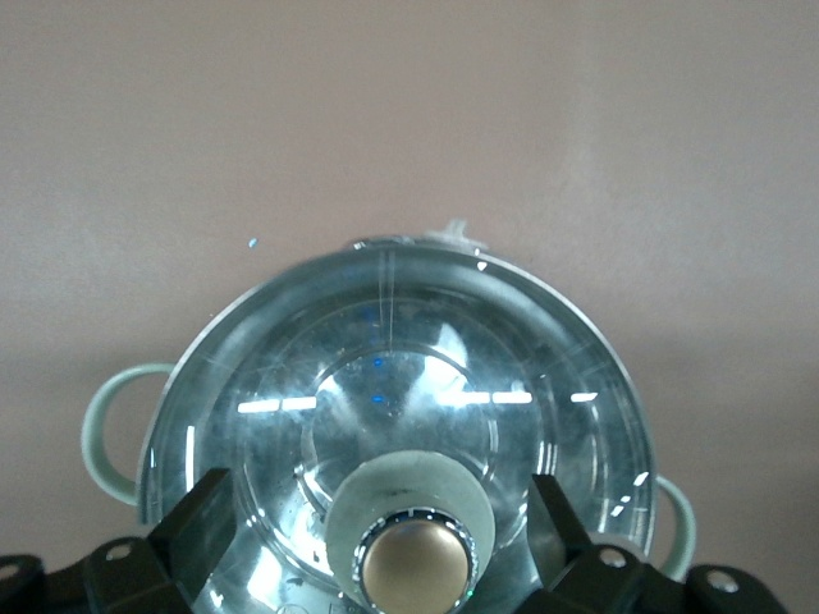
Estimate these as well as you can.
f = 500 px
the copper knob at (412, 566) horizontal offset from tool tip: right 0.010 m
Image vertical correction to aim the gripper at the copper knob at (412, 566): down
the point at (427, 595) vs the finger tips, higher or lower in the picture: lower
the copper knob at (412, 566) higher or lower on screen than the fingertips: lower
